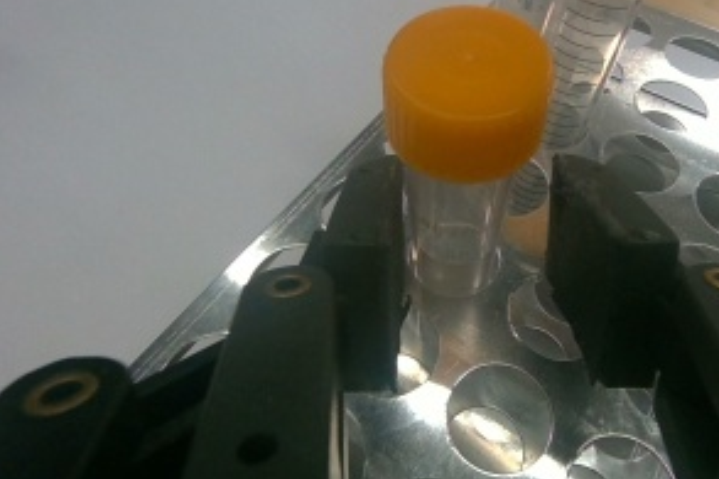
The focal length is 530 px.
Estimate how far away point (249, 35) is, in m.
0.26
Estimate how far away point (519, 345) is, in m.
0.10
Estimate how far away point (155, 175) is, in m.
0.21
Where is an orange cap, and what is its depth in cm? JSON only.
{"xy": [467, 72], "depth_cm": 6.0}
